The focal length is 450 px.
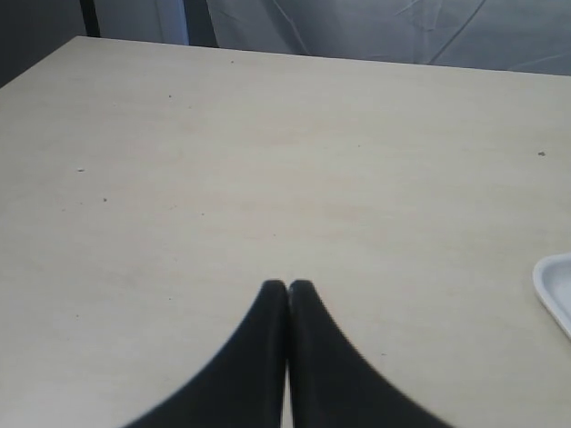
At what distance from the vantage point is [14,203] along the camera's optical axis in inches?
15.25

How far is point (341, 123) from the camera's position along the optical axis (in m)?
0.499

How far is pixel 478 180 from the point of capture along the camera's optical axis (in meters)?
0.422

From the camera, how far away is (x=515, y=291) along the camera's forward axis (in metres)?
0.325

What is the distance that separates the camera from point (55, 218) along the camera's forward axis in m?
0.374

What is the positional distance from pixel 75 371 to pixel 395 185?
293mm

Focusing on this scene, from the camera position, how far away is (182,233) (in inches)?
14.29

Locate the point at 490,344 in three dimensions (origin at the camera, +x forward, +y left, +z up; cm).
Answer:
(29.2, -13.0, -8.3)

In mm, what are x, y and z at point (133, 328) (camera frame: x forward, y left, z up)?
(298, 99, -74)

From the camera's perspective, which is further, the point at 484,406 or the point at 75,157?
the point at 75,157

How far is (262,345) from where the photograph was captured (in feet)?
0.274

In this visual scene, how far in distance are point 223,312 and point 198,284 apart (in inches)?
1.20

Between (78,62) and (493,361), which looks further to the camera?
(78,62)

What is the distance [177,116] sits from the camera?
1.653 feet

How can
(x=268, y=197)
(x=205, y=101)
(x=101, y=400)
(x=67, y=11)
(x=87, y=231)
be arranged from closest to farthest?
(x=101, y=400)
(x=87, y=231)
(x=268, y=197)
(x=205, y=101)
(x=67, y=11)

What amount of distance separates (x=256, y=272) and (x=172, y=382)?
96 millimetres

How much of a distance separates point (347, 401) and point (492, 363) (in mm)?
255

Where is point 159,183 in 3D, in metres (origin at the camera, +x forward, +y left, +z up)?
(0.413, 0.116, 0.029)

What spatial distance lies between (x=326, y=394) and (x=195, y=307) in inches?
9.99

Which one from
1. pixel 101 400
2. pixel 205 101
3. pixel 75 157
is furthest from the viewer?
pixel 205 101

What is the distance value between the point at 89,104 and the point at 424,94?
1.323ft

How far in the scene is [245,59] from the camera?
24.72 inches

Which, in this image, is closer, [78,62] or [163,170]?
[163,170]
